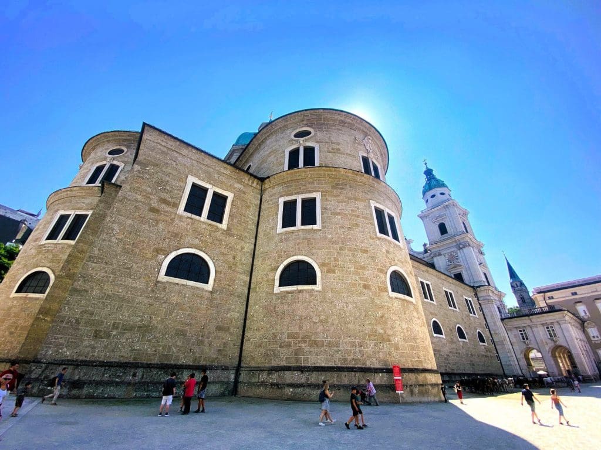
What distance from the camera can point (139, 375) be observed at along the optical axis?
360 inches

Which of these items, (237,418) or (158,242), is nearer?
(237,418)

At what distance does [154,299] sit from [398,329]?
9.97 meters

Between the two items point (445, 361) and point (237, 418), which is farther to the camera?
point (445, 361)

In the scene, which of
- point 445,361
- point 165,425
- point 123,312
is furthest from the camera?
point 445,361

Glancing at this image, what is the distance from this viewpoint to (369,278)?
12336 mm

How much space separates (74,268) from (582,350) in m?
51.0

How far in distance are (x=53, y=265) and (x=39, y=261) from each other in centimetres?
78

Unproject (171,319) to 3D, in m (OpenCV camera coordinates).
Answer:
(-4.93, 3.61, 10.37)

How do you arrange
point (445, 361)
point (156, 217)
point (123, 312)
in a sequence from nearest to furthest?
point (123, 312), point (156, 217), point (445, 361)

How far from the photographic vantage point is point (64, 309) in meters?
8.74

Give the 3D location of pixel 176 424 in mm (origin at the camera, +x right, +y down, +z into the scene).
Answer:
(-2820, 4540, 6188)

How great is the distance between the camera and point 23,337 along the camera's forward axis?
11.8 metres

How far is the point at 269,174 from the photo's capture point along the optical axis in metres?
17.2

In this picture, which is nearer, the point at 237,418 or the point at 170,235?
the point at 237,418

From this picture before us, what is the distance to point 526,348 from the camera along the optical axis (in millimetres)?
34344

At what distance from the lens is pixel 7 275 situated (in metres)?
13.6

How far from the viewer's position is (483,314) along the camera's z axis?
33.7 meters

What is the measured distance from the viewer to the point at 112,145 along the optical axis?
19391 millimetres

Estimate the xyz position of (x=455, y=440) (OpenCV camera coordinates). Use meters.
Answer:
(3.20, 4.46, 5.63)

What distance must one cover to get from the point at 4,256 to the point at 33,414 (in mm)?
25414

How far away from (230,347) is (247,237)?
534 centimetres

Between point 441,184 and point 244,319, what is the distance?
1865 inches
